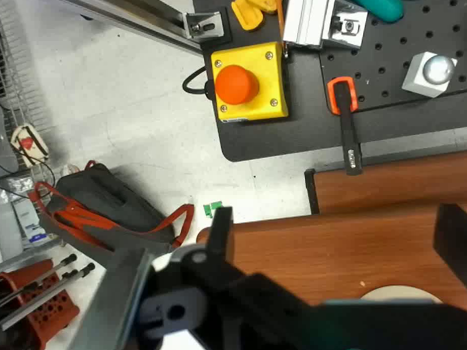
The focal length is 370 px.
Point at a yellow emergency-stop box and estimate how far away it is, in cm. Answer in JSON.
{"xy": [251, 111], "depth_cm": 42.1}
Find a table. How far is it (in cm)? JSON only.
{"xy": [300, 255], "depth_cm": 43.2}
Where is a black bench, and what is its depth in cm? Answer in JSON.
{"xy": [295, 133], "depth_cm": 45.8}
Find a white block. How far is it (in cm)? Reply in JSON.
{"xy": [422, 82], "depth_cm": 36.2}
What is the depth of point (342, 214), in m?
0.42
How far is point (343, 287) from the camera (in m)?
0.43
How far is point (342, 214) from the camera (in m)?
0.42
